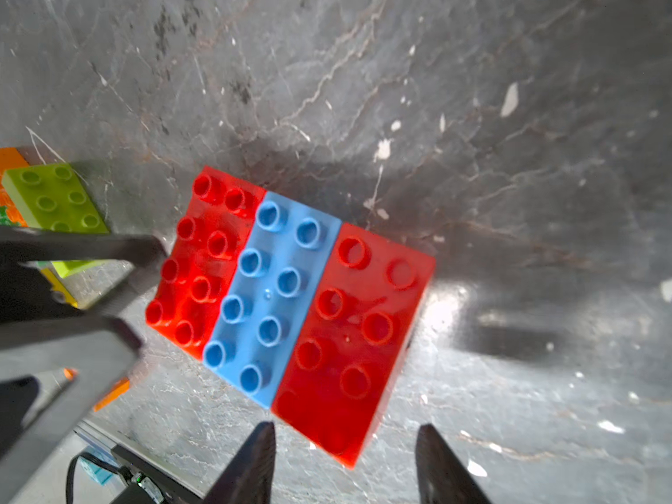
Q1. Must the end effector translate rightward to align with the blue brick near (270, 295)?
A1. No

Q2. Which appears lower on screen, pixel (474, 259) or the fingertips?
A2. In the camera image, the fingertips appear lower than pixel (474, 259).

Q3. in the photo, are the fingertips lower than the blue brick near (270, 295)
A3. Yes.

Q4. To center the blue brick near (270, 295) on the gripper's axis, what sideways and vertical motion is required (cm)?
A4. Move the gripper 2.7 cm to the left and 3.6 cm up.

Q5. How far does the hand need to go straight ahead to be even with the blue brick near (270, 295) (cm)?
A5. 2.2 cm more.

